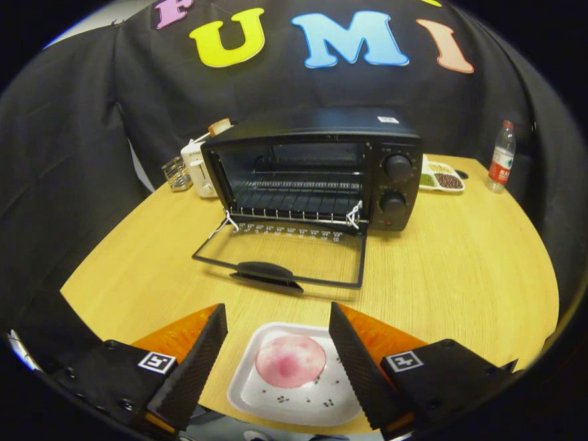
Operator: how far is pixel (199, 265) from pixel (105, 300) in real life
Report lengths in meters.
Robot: 0.264
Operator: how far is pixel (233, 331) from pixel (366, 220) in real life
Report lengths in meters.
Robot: 0.269
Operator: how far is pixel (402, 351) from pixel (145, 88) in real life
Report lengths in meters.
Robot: 1.144
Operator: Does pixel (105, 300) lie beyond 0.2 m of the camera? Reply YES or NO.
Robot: YES.
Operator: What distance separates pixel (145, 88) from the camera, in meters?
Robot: 0.606
